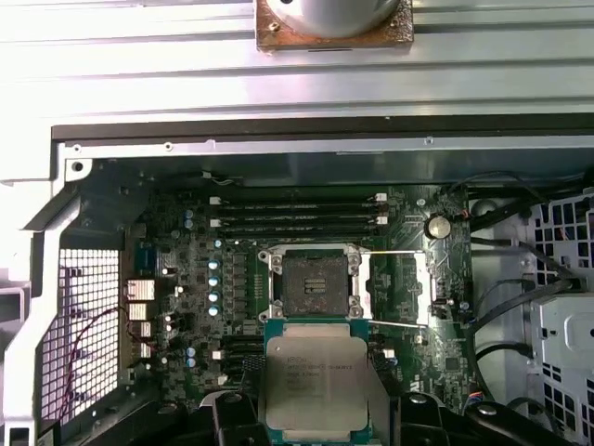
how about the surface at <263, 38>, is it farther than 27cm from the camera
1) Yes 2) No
1) Yes
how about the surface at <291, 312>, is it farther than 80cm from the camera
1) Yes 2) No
2) No
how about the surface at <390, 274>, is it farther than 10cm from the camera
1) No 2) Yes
2) Yes
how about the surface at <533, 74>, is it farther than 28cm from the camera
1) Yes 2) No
1) Yes
